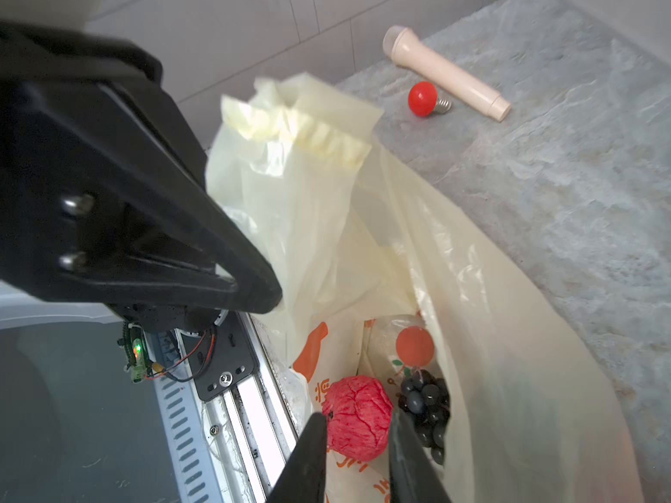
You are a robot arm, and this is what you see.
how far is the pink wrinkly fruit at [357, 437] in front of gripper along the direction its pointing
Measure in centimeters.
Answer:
10.1 cm.
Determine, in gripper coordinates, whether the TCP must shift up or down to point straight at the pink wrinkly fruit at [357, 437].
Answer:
Down.
